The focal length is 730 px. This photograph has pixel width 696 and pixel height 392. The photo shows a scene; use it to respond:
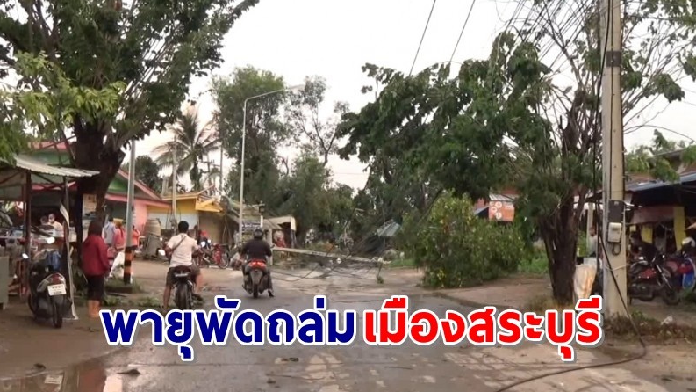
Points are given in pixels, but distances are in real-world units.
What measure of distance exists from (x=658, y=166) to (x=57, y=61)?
1059 centimetres

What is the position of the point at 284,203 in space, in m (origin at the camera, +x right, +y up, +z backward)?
(-4.07, -0.48, -46.90)

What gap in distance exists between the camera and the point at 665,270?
14576 millimetres

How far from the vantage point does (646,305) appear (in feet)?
48.1

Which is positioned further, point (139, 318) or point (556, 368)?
point (139, 318)

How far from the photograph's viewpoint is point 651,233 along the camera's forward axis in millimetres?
19891

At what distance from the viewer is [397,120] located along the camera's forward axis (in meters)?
13.3

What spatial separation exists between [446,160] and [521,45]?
2.29 meters

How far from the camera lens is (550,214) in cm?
1273

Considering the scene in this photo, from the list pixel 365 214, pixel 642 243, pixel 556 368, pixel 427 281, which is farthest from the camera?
pixel 365 214

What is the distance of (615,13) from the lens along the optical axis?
10.9m

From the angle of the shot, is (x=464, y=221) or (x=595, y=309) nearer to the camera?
(x=595, y=309)

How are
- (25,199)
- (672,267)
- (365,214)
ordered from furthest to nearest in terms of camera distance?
(365,214)
(672,267)
(25,199)

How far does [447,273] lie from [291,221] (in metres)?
24.2

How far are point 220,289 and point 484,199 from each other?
355 inches

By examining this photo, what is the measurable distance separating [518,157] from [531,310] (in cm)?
289

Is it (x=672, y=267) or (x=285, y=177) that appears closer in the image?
(x=672, y=267)

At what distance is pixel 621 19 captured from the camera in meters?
11.6

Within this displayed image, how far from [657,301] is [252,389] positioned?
10.9 meters

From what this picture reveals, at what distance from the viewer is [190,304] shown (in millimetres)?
12646

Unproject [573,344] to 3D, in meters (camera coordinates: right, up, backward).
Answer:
(3.15, -2.08, -10.16)

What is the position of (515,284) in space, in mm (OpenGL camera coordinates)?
(4541, -2389, -19730)

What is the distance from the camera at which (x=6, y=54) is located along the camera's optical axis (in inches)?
527
